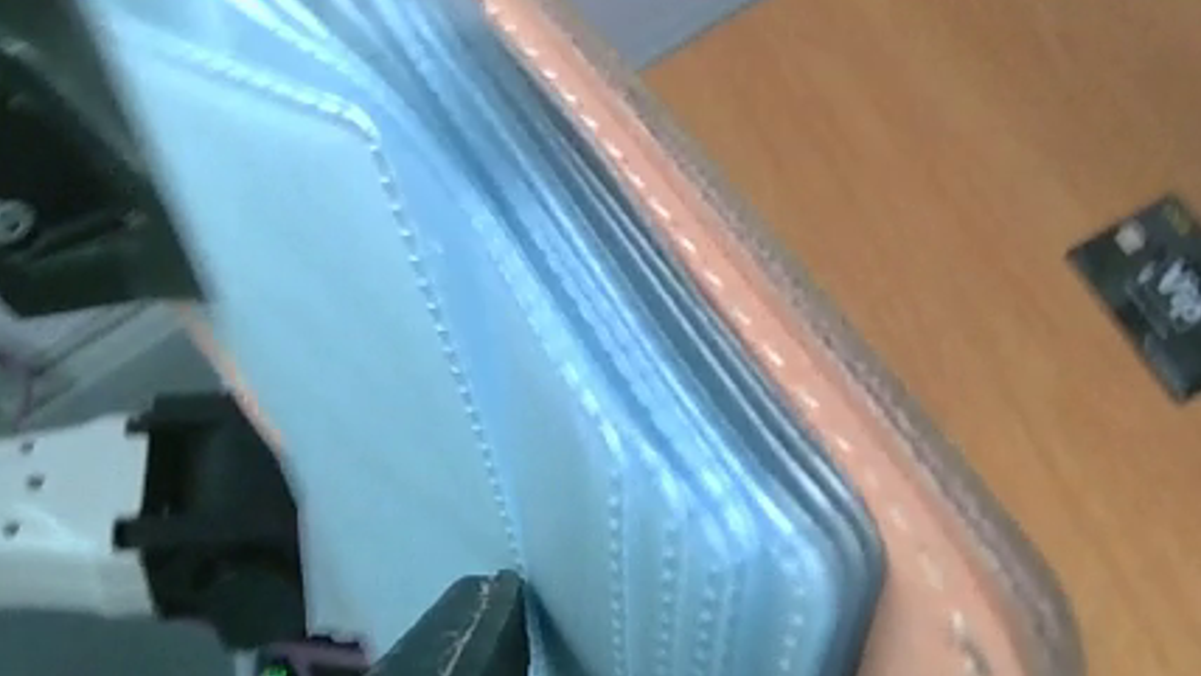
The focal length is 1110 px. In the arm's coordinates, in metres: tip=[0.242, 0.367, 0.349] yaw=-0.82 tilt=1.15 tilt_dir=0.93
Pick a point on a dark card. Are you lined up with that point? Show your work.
Dark card: pixel (1174, 290)
Where the gripper would land if lowered vertically: below the picture
Offset right in the picture ≈ 0.081 m
Offset up in the picture ≈ 0.231 m
Picture right, in the arm's axes = (cos(yaw), sin(yaw)) = (cos(-0.82), sin(-0.82)) = (0.682, -0.731)
Picture up, in the arm's axes = (-sin(yaw), cos(yaw)) = (0.731, 0.682)
Move = offset right × picture right + offset up × picture up = 0.081 × (0.682, -0.731) + 0.231 × (0.731, 0.682) = (0.224, 0.098) m
Target = tip + move = (0.242, 0.367) + (0.224, 0.098) = (0.466, 0.465) m
Length of the move = √(0.224² + 0.098²) = 0.244 m
Lined up (within 0.02 m)? 0.244 ≥ 0.02, so no
